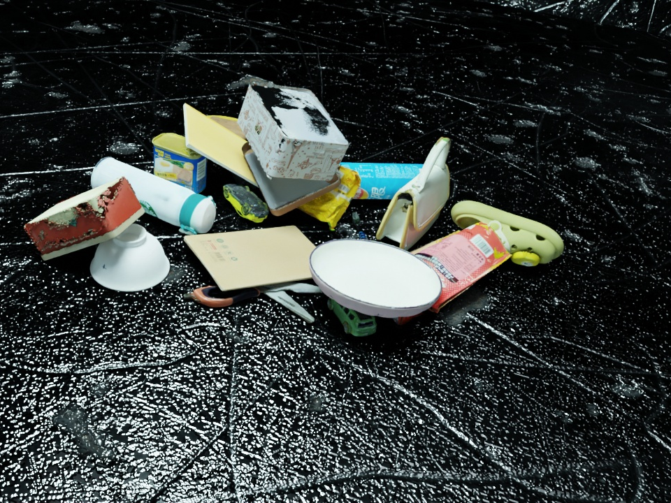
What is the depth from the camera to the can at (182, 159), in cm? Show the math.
Edges: (154, 137), (201, 192)
Actual size across the view ≈ 13.1 cm
Size in pixels = √((201 − 154)² + (192 − 137)²) = 72 px
Focal length ≈ 640 px
Depth = focal length × actual size ÷ size in pixels = 640 × 13.1 ÷ 72 = 116.4 cm
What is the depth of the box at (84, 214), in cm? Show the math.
Edges: (34, 242), (137, 198)
Actual size across the view ≈ 16.4 cm
Size in pixels = √((137 − 34)² + (242 − 198)²) = 112 px
Depth = focal length × actual size ÷ size in pixels = 640 × 16.4 ÷ 112 = 93.7 cm
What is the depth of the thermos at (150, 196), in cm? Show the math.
Edges: (92, 172), (214, 222)
Actual size across the view ≈ 22.2 cm
Size in pixels = √((214 − 92)² + (222 − 172)²) = 132 px
Depth = focal length × actual size ÷ size in pixels = 640 × 22.2 ÷ 132 = 107.6 cm
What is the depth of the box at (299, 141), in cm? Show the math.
Edges: (249, 84), (308, 201)
Actual size across the view ≈ 22.5 cm
Size in pixels = √((308 − 249)² + (201 − 84)²) = 131 px
Depth = focal length × actual size ÷ size in pixels = 640 × 22.5 ÷ 131 = 109.9 cm
